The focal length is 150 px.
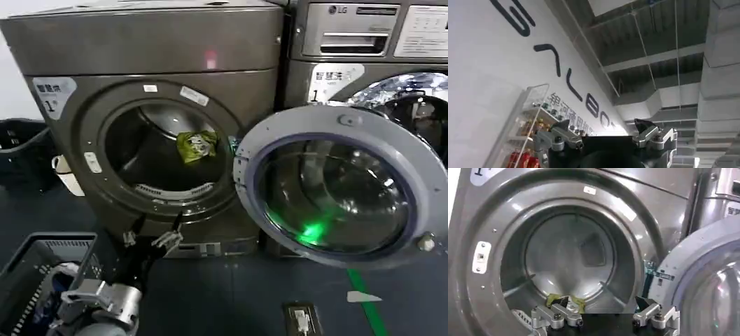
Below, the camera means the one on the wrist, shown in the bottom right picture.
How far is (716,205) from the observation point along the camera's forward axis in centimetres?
17.5
